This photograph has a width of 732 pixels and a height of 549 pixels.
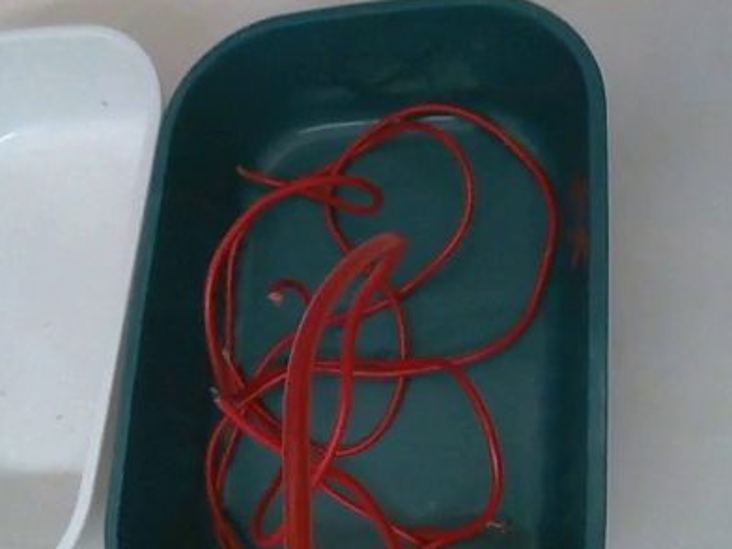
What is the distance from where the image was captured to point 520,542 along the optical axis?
27.2 centimetres

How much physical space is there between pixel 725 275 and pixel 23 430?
311mm

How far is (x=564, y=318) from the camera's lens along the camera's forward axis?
282 mm

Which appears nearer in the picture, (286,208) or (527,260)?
(527,260)

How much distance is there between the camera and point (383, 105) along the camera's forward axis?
0.332 metres

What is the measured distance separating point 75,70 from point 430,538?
0.262 meters

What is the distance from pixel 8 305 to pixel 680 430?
309 millimetres

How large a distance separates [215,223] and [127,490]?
0.403 ft

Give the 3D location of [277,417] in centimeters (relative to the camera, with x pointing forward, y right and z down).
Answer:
(30.5, -3.8, 6.0)

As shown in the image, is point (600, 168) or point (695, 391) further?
point (695, 391)

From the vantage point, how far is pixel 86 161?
14.56 inches

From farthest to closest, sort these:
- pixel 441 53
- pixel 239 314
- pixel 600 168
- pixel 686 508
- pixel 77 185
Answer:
pixel 77 185
pixel 239 314
pixel 441 53
pixel 686 508
pixel 600 168

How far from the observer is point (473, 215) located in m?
0.316

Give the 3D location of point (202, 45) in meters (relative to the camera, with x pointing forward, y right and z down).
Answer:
(0.380, -0.084, -0.117)

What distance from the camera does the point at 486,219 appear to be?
0.314 metres

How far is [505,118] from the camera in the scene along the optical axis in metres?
0.321

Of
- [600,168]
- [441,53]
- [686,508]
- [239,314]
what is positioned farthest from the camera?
[239,314]

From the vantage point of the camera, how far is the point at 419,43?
29.7 cm

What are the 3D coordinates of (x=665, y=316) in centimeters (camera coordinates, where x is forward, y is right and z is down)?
(29.1, 11.4, 1.7)

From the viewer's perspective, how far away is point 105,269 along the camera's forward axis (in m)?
0.348

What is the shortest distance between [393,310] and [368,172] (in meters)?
0.065

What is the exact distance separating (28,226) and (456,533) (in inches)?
10.18

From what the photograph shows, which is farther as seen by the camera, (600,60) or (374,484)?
(600,60)
